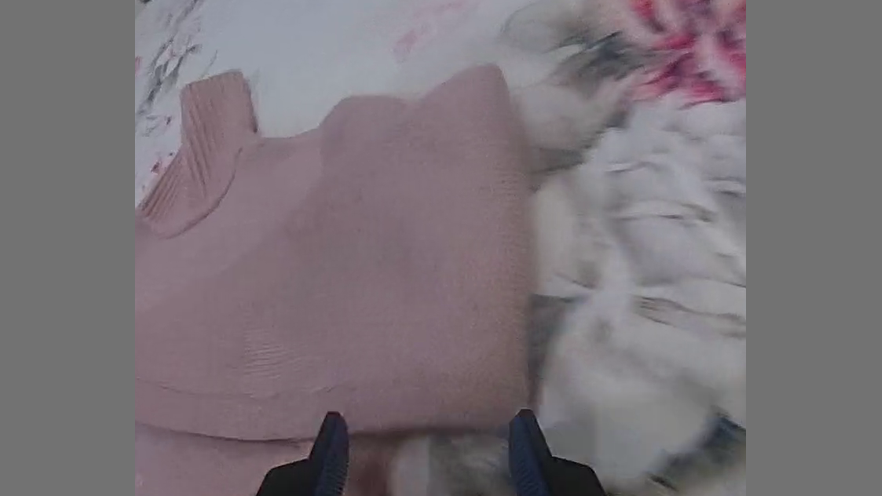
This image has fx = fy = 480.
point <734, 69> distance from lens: 13.9 cm
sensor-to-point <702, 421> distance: 10.8 cm
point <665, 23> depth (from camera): 16.5 cm
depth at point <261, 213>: 28.2 cm
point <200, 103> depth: 37.5 cm
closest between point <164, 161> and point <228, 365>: Point <228, 365>
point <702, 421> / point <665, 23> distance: 14.9 cm
